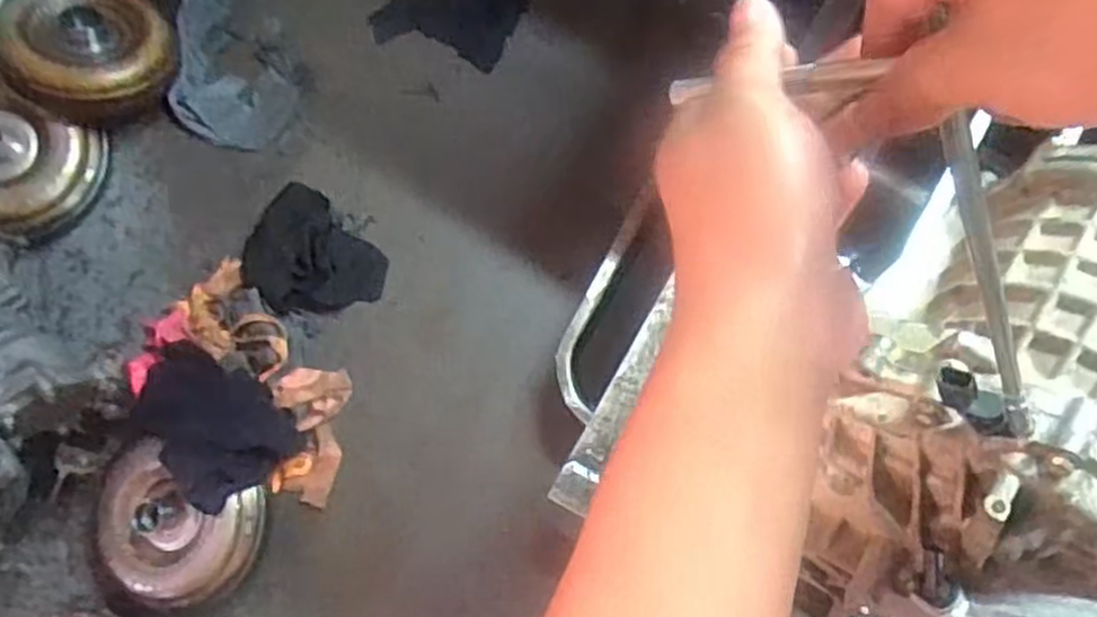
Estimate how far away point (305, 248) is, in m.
1.21
